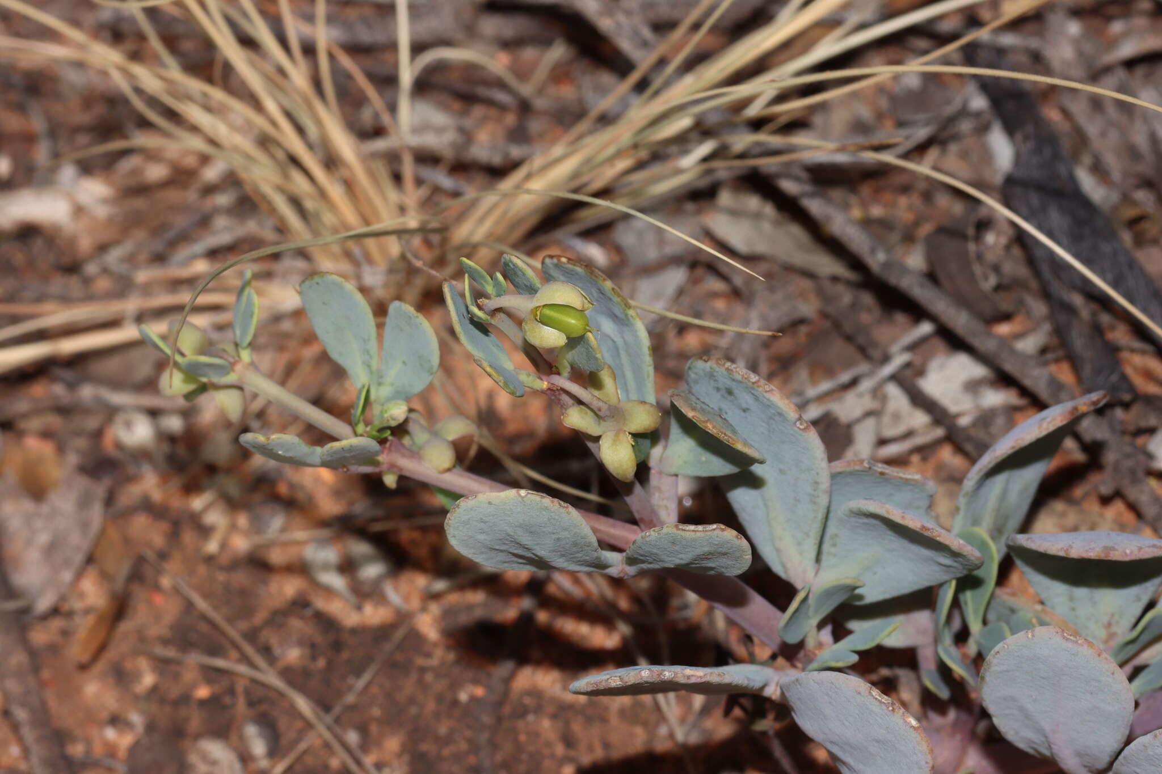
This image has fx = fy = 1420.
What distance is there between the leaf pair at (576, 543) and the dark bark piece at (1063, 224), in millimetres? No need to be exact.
Straight line: 120 millimeters.

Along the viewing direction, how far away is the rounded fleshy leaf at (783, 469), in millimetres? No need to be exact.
Depth: 163 millimeters.

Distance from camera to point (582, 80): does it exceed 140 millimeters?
yes

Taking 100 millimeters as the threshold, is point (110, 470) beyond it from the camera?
yes

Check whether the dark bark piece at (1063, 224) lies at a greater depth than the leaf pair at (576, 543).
yes

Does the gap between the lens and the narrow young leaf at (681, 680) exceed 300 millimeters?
no

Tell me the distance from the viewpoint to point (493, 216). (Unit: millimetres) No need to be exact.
239 millimeters from the camera.

